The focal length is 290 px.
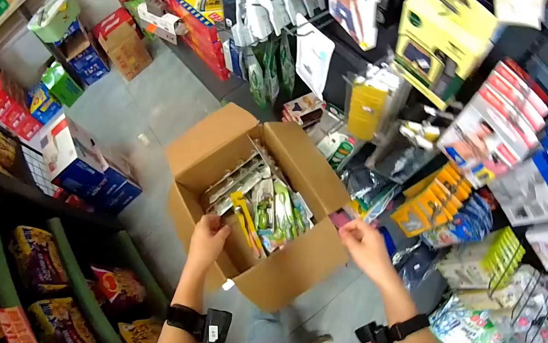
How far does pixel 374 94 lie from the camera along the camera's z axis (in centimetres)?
59.0

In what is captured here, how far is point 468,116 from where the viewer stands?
40.7cm

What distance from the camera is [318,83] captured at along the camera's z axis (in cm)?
71.7

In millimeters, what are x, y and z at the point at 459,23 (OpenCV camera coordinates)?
(264, -206, 300)

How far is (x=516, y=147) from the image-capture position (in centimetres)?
34.6

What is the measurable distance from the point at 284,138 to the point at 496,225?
0.733 m

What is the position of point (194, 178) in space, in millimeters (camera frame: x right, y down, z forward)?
(-244, 23, 852)

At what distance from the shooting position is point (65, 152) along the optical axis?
896 mm

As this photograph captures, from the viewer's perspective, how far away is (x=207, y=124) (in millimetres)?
905

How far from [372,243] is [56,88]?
204.1 cm

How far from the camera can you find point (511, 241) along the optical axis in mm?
565

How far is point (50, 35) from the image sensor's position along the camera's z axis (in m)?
1.191

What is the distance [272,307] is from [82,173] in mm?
880

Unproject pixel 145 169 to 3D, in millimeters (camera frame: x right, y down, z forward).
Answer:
(-756, -7, 1560)

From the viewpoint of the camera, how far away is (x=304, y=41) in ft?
2.143

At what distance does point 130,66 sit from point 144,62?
136 millimetres

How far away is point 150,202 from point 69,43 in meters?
1.206
